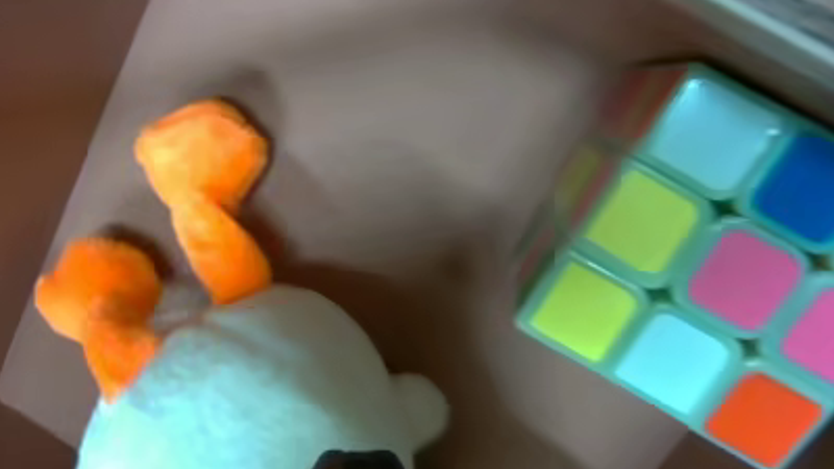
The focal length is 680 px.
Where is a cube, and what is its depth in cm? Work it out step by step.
Pixel: (741, 257)
Opposite edges: (659, 408), (822, 129)
Size in the image = √((822 − 659)² + (408 − 129)²) = 323 px
Actual size ≈ 5.6 cm
Distance from the camera = focal length × actual size ÷ size in the image = 680 × 5.6 ÷ 323 = 11.8 cm
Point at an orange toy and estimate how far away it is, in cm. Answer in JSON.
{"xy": [199, 149], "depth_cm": 17.8}
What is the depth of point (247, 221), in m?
0.196
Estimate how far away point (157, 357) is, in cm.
15.2
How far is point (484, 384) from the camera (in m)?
0.193
